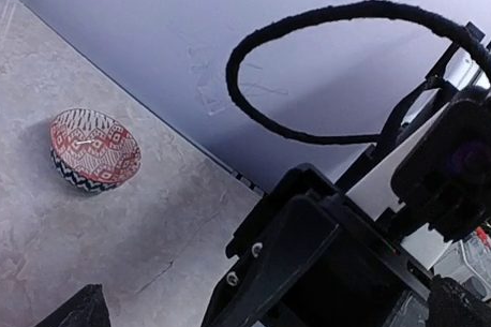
Suppose I mirror this picture across its horizontal axis. Would the patterned bowl at (94, 151) then appear on the left or right?
left

Pushing the patterned bowl at (94, 151) leftward: does that bring it nearer the image centre?
no

